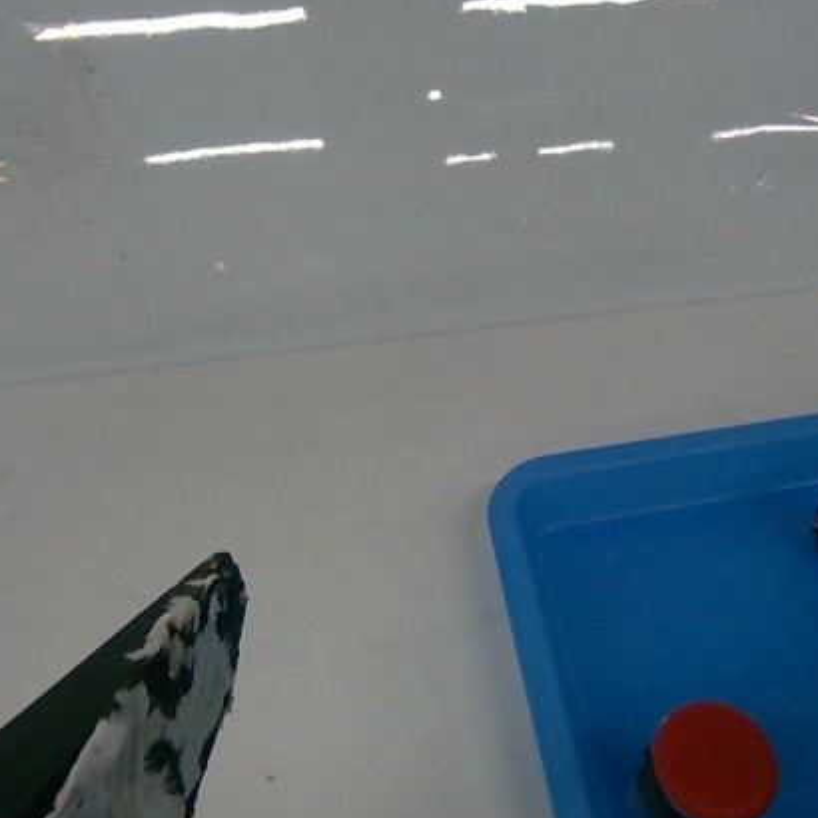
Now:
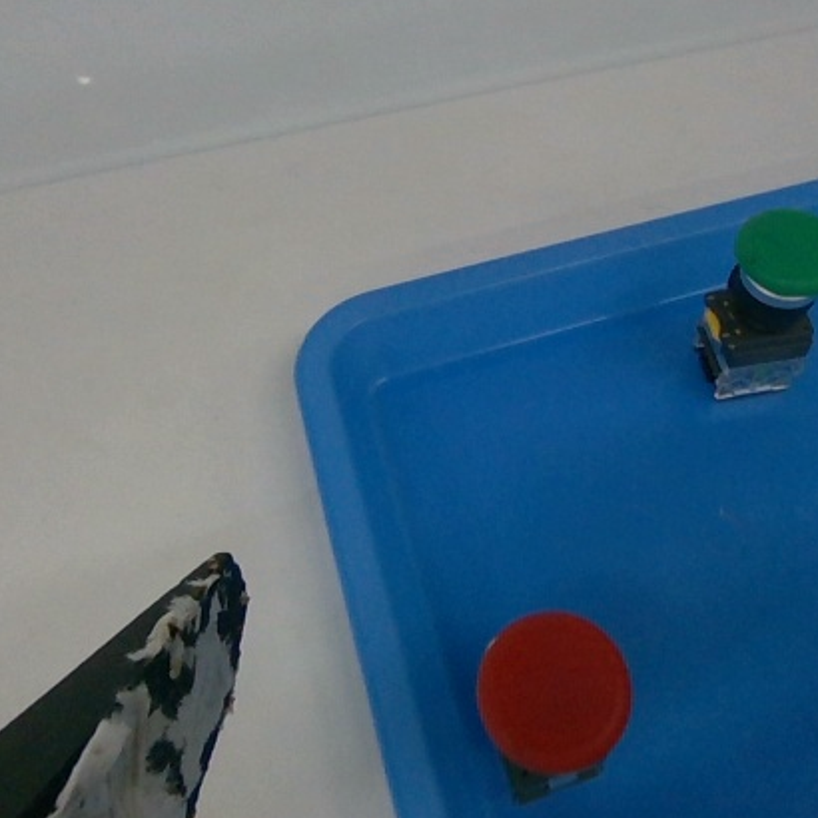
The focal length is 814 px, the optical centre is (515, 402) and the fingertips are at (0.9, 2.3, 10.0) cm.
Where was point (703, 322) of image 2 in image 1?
out of view
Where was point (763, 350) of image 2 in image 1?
out of view
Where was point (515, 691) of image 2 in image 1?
[685, 755]
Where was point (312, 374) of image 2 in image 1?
[502, 515]
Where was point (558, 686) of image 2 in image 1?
[719, 757]
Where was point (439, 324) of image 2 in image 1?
[603, 486]
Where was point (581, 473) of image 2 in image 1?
[717, 620]
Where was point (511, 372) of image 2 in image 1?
[659, 532]
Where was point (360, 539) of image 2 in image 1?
[540, 647]
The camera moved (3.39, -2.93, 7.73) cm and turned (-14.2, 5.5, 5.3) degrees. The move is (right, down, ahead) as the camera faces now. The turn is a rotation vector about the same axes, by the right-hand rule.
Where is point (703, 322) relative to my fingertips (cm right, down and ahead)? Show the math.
In image 1: out of view, so can't triangulate
Depth by eye ≈ 32.2 cm
Right of the camera = (x - centre x) * depth / focal length = (703 - 515) * 32.2 / 814 = 7.4 cm
Down from the camera = (y - centre y) * depth / focal length = (322 - 402) * 32.2 / 814 = -3.2 cm
Offset = (right, down, depth) - fingertips = (7.4, -3.2, 32.2) - (0.9, 2.3, 10.0) = (6.5, -5.5, 22.2) cm
Is that point where the fingertips would close? no
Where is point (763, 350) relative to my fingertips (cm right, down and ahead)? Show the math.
In image 1: out of view, so can't triangulate
Depth by eye ≈ 30.4 cm
Right of the camera = (x - centre x) * depth / focal length = (763 - 515) * 30.4 / 814 = 9.3 cm
Down from the camera = (y - centre y) * depth / focal length = (350 - 402) * 30.4 / 814 = -1.9 cm
Offset = (right, down, depth) - fingertips = (9.3, -1.9, 30.4) - (0.9, 2.3, 10.0) = (8.4, -4.2, 20.4) cm
Is that point where the fingertips would close? no
